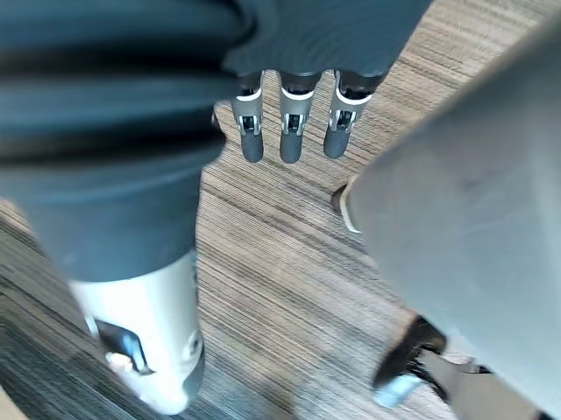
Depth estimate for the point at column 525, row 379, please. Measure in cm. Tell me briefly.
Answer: I'd say 11.9 cm.
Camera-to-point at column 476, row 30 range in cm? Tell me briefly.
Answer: It's roughly 50.8 cm from the lens.
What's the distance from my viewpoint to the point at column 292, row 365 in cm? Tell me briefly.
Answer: It's 52.9 cm away.
